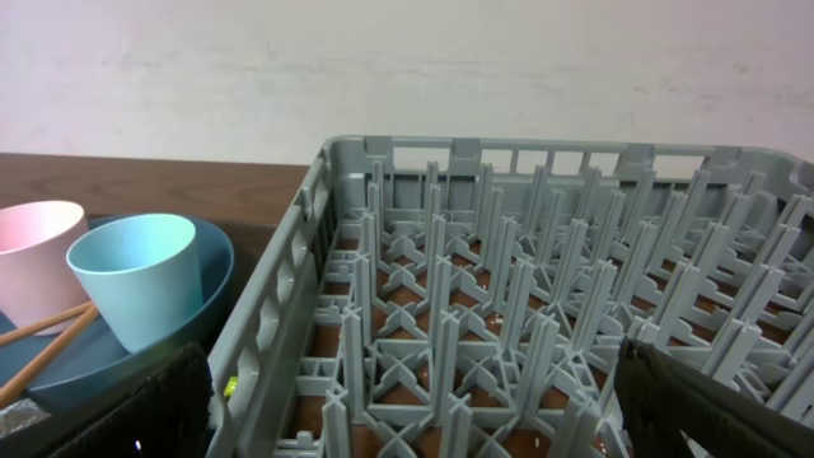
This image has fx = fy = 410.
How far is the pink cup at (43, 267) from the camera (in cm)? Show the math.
True size ~ 8.9 cm
Edge pixels: (42, 201), (44, 318)
Size in pixels = sqrt((44 - 42)**2 + (318 - 201)**2) = 117 px
Distance from the camera = focal length * true size / size in pixels = 410 * 8.9 / 117 = 31.2 cm
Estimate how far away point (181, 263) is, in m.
0.268
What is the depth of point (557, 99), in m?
0.537
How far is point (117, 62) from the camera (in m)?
0.558
